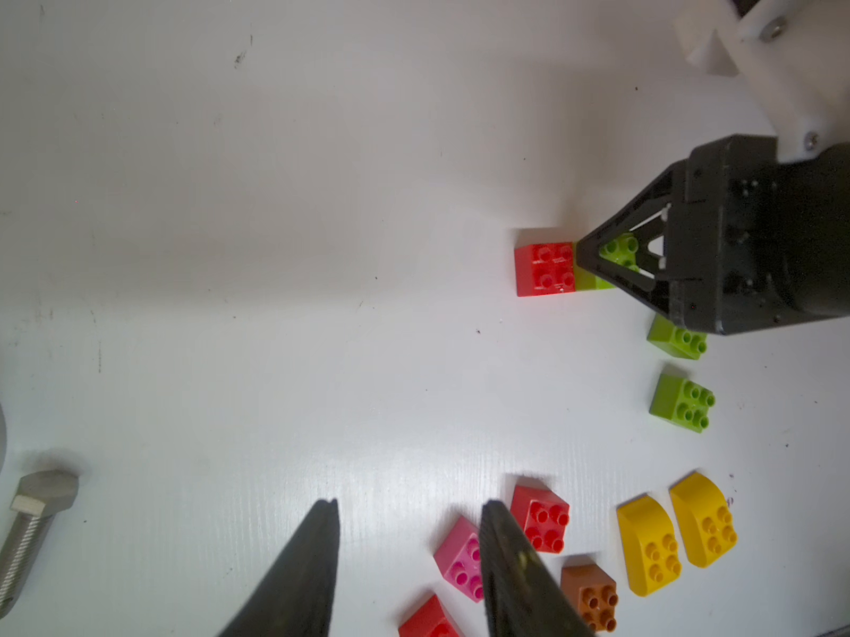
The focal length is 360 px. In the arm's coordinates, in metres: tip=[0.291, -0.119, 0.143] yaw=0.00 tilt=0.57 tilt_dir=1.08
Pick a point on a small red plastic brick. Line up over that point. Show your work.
Small red plastic brick: at (544, 261)
Where the gripper would land: (348, 410)
Offset right in the picture ≈ 0.124 m
Offset up in the picture ≈ 0.089 m
Picture right, in the arm's axes = (cos(yaw), sin(yaw)) = (cos(0.00), sin(0.00)) = (1.000, 0.000)
Picture up, in the arm's axes = (-sin(yaw), cos(yaw)) = (0.000, 1.000)
Move = offset right × picture right + offset up × picture up = 0.124 × (1.000, 0.000) + 0.089 × (0.000, 1.000) = (0.124, 0.089) m
New position = tip + move = (0.291, -0.119) + (0.124, 0.089) = (0.415, -0.030) m
Distance to move = √(0.124² + 0.089²) = 0.153 m
Lined up before moving (within 0.02 m)? 0.153 ≥ 0.02, so no
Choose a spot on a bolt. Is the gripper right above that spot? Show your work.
Bolt: at (48, 489)
Where the gripper would land: (348, 410)
Offset right in the picture ≈ -0.145 m
Offset up in the picture ≈ -0.025 m
Picture right, in the arm's axes = (cos(yaw), sin(yaw)) = (cos(0.00), sin(0.00)) = (1.000, 0.000)
Picture up, in the arm's axes = (-sin(yaw), cos(yaw)) = (0.000, 1.000)
Move = offset right × picture right + offset up × picture up = -0.145 × (1.000, 0.000) + (-0.025) × (0.000, 1.000) = (-0.145, -0.025) m
New position = tip + move = (0.291, -0.119) + (-0.145, -0.025) = (0.146, -0.144) m
Distance to move = √((-0.145)² + (-0.025)²) = 0.147 m
Lined up (within 0.02 m)? 0.147 ≥ 0.02, so no
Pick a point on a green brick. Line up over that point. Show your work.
Green brick: at (682, 401)
Where the gripper would land: (348, 410)
Offset right in the picture ≈ 0.248 m
Offset up in the picture ≈ -0.004 m
Picture right, in the arm's axes = (cos(yaw), sin(yaw)) = (cos(0.00), sin(0.00)) = (1.000, 0.000)
Picture up, in the arm's axes = (-sin(yaw), cos(yaw)) = (0.000, 1.000)
Move = offset right × picture right + offset up × picture up = 0.248 × (1.000, 0.000) + (-0.004) × (0.000, 1.000) = (0.248, -0.004) m
New position = tip + move = (0.291, -0.119) + (0.248, -0.004) = (0.539, -0.123) m
Distance to move = √(0.248² + (-0.004)²) = 0.248 m
Lined up before moving (within 0.02 m)? 0.248 ≥ 0.02, so no
